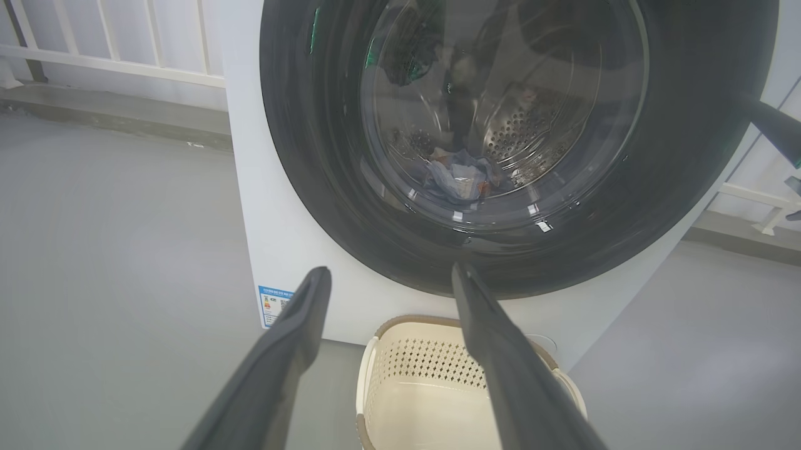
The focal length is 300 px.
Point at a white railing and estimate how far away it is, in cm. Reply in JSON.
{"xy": [112, 50], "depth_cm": 99.9}
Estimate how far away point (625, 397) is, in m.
0.605
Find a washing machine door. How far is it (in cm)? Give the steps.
Position in the image: (301, 125)
Opposite edges: (276, 149), (726, 149)
Span in pixels = 726 - 276 = 450 px
Physical span ≈ 46.6 cm
Depth = focal length * physical span / span in pixels = 300 * 46.6 / 450 = 31.1 cm
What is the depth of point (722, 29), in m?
0.240
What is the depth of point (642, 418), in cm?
57.2
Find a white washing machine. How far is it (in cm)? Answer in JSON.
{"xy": [249, 187], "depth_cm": 40.2}
